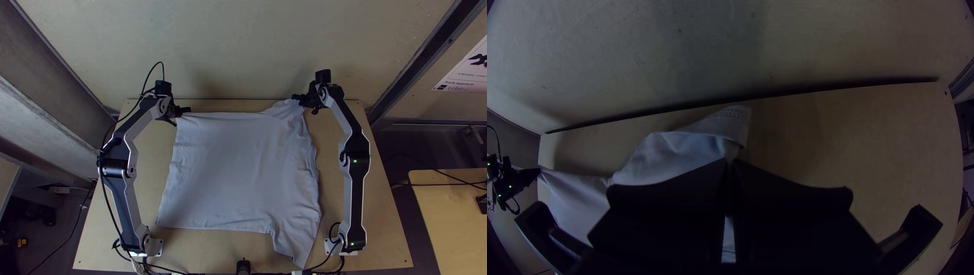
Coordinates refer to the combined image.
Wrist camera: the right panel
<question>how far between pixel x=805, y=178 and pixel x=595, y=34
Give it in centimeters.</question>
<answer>21.5</answer>
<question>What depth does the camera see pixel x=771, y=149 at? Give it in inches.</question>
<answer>6.0</answer>
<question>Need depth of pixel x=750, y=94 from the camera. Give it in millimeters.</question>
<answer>188</answer>
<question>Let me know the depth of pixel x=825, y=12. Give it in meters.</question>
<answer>0.088</answer>
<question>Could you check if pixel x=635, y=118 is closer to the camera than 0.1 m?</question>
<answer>no</answer>
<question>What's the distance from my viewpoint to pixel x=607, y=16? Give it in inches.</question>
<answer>3.4</answer>
